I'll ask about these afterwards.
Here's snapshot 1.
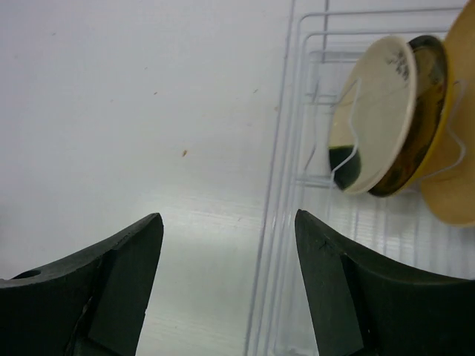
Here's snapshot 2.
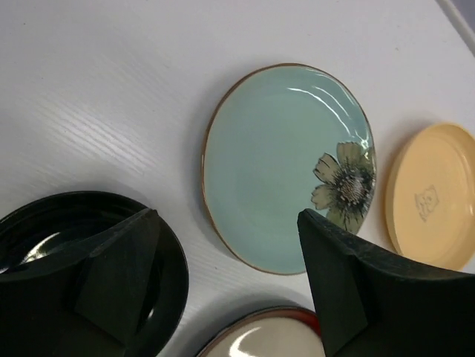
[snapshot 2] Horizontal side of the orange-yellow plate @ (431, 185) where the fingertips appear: left
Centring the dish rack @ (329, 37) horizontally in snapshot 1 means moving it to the left.
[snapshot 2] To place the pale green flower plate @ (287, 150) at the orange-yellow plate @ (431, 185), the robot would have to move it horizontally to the right in the image.
